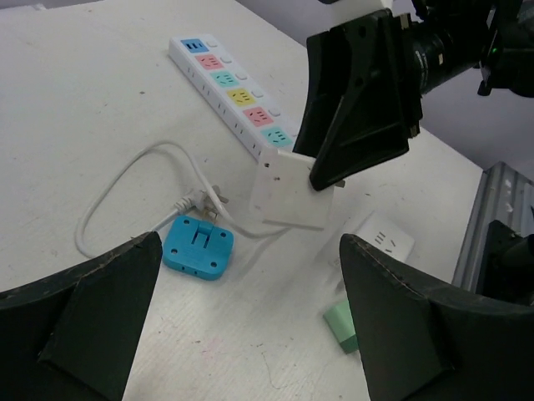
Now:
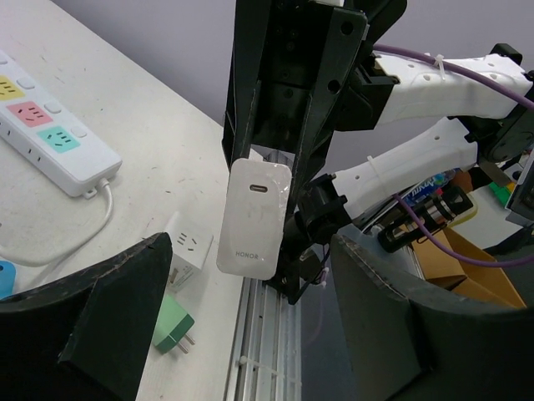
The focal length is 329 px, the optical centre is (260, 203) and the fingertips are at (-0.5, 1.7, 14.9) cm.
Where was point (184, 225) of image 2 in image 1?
[382, 227]
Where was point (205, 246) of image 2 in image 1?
[406, 250]
